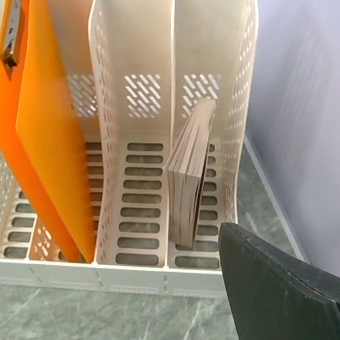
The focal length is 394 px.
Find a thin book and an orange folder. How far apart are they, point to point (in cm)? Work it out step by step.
Thin book: pixel (191, 185), depth ≈ 39.9 cm
Orange folder: pixel (42, 135), depth ≈ 34.9 cm
Gap in the image plane ≈ 14.8 cm
Depth gap = 39.9 − 34.9 = 5.0 cm
Straight-line distance = √(gap in the image plane² + depth gap²) = √(14.8² + 5.0²) = 15.6 cm
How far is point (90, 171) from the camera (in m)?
0.608
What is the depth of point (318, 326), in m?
0.074
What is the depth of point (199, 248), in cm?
52.9
